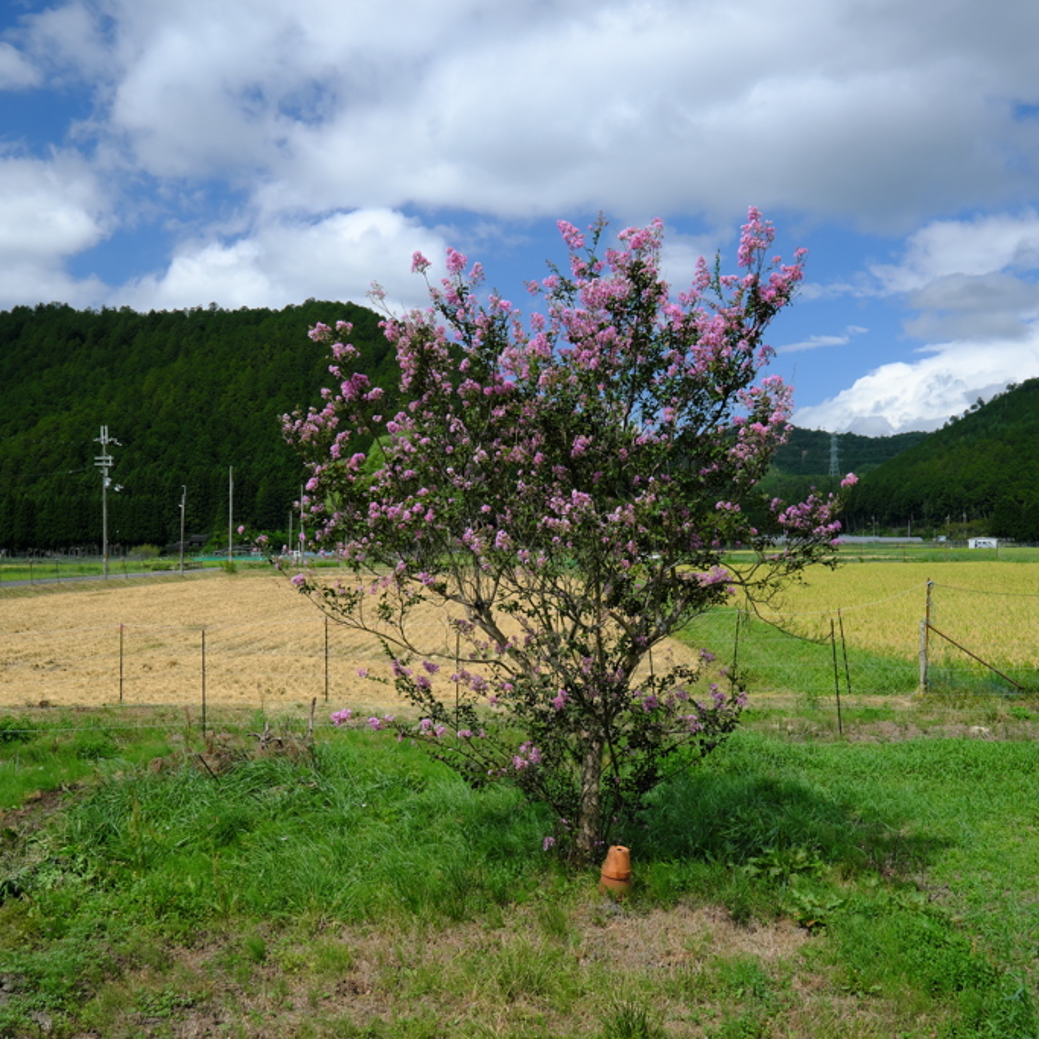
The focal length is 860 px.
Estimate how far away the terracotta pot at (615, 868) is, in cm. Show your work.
Edges: (621, 845), (614, 896)
Physical size ≈ 36.7 cm
Apparent size = √((621 − 614)² + (896 − 845)²) = 51 px
Distance = focal length × physical size / apparent size = 860 × 36.7 / 51 = 618.9 cm
